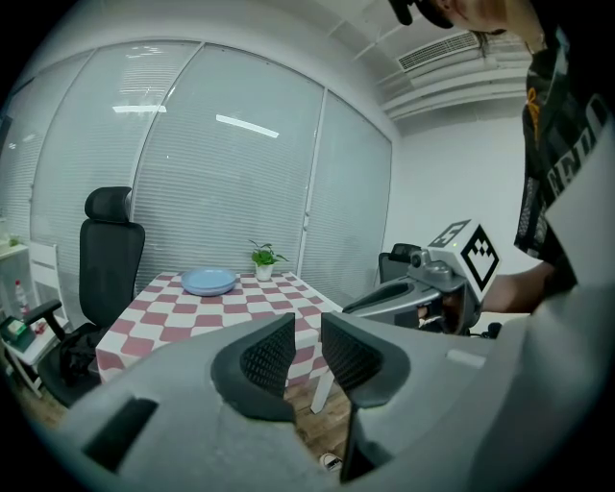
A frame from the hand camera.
is the surface at (298, 180) nearer to camera compared to the surface at (196, 282)
[A] No [B] Yes
-> A
Tell me how far into the scene the surface at (332, 162) sits, measured from the camera.
[A] 1095 mm [B] 1756 mm
-> A
What's the range from the camera to the surface at (337, 345)?
[A] 85 mm [B] 175 mm
-> A
Which one is more distant from the lens: the surface at (358, 233) or the surface at (217, 249)?
[A] the surface at (358, 233) [B] the surface at (217, 249)
-> A
From the camera's point of view, is the surface at (344, 219) more than 3000 mm away?
[A] Yes [B] No
-> B
Length of the straight line joining the surface at (358, 233) and the surface at (217, 249)?
[A] 676 mm [B] 1200 mm
-> B
Please give distance of the surface at (332, 162) from the surface at (298, 180).
[A] 370 mm [B] 703 mm [C] 1335 mm [D] 2538 mm
-> A
